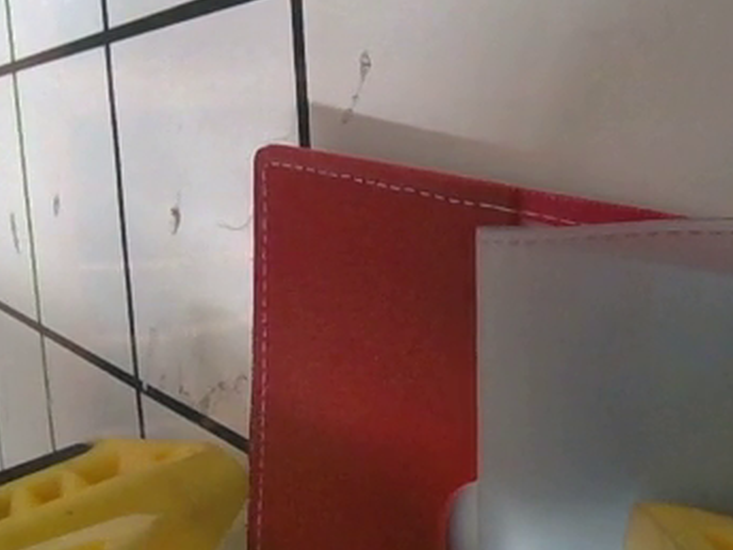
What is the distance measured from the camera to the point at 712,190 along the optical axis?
0.093 metres

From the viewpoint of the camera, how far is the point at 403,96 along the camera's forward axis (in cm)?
13.3

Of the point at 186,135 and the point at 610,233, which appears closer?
the point at 610,233

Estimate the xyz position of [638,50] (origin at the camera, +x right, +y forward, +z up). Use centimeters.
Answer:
(3.2, 9.8, 2.7)

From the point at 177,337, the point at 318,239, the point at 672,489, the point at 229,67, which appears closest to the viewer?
the point at 672,489

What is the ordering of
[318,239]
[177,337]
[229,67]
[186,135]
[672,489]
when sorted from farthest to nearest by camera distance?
1. [177,337]
2. [186,135]
3. [229,67]
4. [318,239]
5. [672,489]

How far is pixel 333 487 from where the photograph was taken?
14.4cm

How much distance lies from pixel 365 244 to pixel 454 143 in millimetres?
20

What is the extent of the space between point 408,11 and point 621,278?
0.194 ft

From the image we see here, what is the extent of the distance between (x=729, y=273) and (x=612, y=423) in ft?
0.072

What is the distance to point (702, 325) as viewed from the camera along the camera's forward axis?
8.8cm

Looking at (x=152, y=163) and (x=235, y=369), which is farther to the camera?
(x=152, y=163)

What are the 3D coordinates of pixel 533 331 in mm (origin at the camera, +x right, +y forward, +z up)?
(20, 102, -7)

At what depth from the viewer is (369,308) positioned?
0.130m

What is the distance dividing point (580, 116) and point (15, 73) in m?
0.264

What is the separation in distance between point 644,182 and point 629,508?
0.038 m

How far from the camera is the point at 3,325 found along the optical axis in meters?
0.385

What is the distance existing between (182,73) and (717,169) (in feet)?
0.453

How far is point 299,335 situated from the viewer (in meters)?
0.145

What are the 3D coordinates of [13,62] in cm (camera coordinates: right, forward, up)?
(-13.1, 31.1, 7.9)

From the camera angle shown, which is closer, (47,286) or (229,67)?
(229,67)

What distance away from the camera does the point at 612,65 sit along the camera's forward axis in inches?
3.97

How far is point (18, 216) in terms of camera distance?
335 mm
